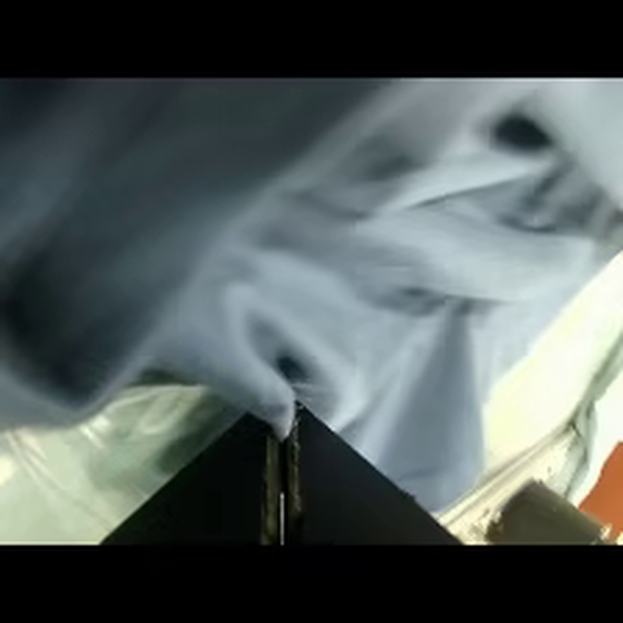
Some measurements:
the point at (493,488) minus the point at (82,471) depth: 38 centimeters
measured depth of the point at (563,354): 53 centimeters
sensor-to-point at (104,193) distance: 14 centimeters
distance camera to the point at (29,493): 16 centimeters
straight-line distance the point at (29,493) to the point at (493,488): 46 centimeters
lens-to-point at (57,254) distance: 14 centimeters
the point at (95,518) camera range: 18 centimeters
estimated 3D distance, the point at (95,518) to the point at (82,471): 2 centimeters
